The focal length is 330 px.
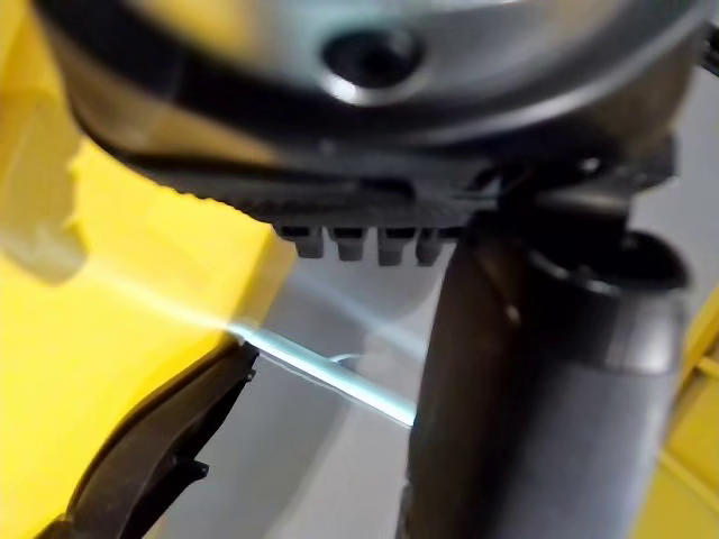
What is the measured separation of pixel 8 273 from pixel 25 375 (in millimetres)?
51

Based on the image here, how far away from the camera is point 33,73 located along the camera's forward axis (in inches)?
3.20

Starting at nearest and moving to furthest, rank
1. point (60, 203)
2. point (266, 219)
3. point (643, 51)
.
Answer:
point (643, 51), point (266, 219), point (60, 203)

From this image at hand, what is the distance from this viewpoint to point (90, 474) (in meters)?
0.223

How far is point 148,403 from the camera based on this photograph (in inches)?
10.14

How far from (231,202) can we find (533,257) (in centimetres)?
5.6

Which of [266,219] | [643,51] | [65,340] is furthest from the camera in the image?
[65,340]

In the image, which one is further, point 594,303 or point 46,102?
point 46,102

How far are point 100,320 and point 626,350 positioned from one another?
0.199m

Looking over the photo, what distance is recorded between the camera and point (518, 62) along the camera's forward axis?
0.141 feet

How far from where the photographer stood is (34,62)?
0.080 metres

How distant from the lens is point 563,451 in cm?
4.6

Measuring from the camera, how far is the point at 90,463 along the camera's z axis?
8.62 inches

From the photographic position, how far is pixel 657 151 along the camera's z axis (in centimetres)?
5.0

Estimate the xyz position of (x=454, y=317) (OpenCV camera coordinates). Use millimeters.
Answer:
(15, 5, 61)

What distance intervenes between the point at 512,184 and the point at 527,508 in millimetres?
49

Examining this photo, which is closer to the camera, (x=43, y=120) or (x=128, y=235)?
(x=43, y=120)

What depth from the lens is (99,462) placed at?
0.229 metres

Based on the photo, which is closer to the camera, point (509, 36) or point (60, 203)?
point (509, 36)

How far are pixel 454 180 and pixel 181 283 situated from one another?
0.214 meters

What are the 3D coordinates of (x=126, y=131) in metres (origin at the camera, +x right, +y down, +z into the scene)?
(-0.038, -0.024, 0.051)

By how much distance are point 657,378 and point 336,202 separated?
0.057m

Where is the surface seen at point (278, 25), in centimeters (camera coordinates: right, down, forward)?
(-1.2, -3.3, 4.2)
